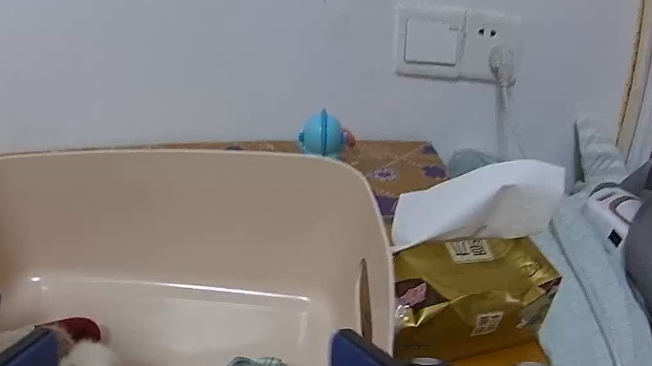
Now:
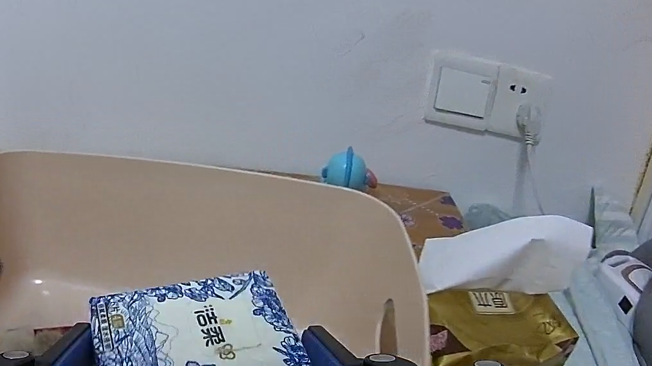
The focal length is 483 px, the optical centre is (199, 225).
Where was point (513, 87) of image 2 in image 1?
[482, 32]
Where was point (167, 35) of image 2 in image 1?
[132, 22]
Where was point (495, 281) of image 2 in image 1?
[471, 229]
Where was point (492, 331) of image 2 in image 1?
[472, 279]
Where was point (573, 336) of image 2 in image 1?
[555, 277]
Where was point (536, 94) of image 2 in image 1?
[506, 36]
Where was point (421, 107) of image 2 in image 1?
[392, 61]
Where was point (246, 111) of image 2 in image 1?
[219, 86]
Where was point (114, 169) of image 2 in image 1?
[91, 164]
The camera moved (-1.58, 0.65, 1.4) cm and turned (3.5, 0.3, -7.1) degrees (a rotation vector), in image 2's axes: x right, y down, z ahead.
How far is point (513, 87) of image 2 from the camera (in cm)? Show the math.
Same point in image 1: (482, 32)
Lens distortion: too large to triangulate
Estimated depth: about 47.9 cm
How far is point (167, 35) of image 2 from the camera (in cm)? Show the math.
Same point in image 1: (132, 22)
Lens distortion: too large to triangulate
Estimated depth: about 53.1 cm
